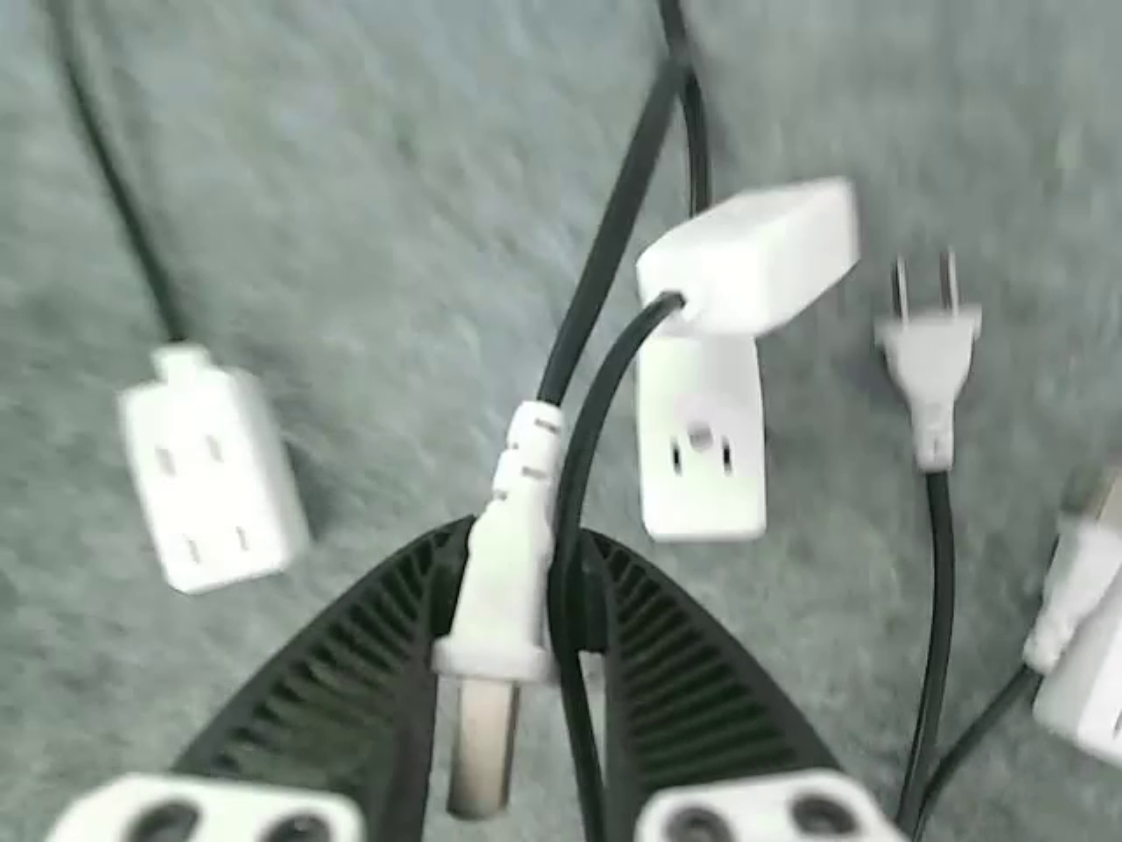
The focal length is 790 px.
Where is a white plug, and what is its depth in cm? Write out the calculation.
Position in the image: (207, 460)
Endpoints: (172, 345), (244, 578)
Size in the image = √((244 − 172)² + (578 − 345)²) = 244 px
True size ≈ 5.9 cm
Distance from the camera = focal length × true size / size in the image = 790 × 5.9 / 244 = 19.1 cm
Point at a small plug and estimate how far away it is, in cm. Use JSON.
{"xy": [930, 346], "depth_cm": 20.2}
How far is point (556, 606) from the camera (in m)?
0.126
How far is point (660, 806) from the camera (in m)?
0.077
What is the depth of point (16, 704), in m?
0.205
